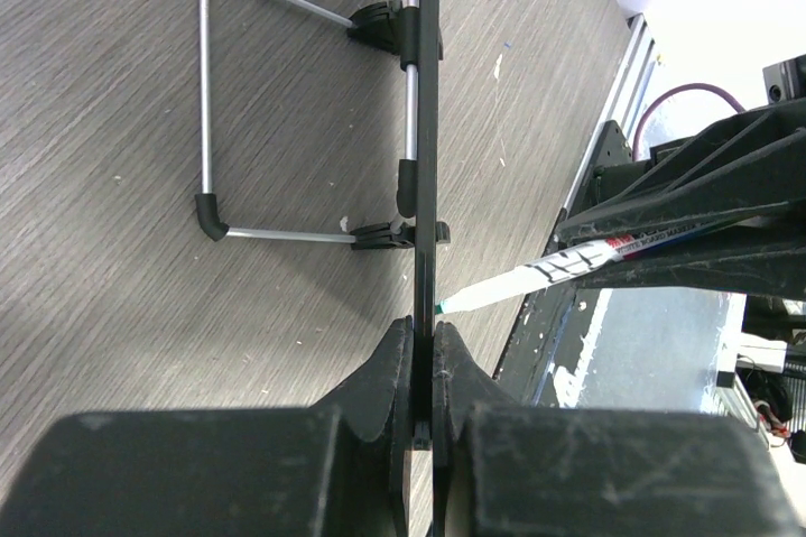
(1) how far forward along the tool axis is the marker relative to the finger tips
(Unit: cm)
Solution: roughly 2.9 centimeters
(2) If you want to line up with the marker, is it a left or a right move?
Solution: right
